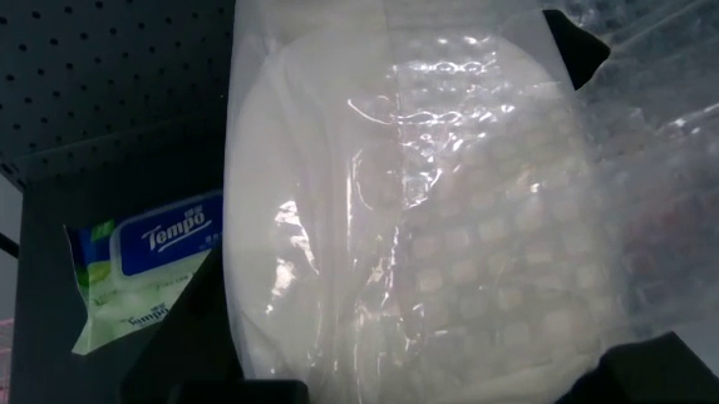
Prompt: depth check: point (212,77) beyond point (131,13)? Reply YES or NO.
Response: YES.

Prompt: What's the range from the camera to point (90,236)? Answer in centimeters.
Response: Point (90,236) sits about 36.7 cm away.

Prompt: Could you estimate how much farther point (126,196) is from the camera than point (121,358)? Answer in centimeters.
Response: I'd say 10.5 cm.

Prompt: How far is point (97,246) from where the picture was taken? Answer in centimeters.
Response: I'd estimate 35.4 cm.

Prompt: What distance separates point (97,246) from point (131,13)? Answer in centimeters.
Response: It's about 20.8 cm.

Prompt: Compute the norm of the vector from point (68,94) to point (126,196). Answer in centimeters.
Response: Just about 11.1 cm.

